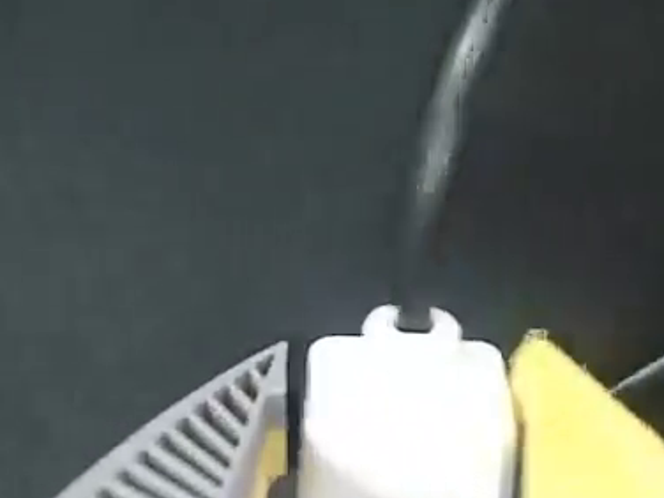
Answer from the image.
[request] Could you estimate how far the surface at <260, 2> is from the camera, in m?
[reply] 0.170
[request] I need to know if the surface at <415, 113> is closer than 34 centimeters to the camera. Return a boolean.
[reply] true
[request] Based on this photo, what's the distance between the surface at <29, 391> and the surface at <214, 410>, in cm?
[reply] 7.3
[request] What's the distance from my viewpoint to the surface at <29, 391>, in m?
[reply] 0.166
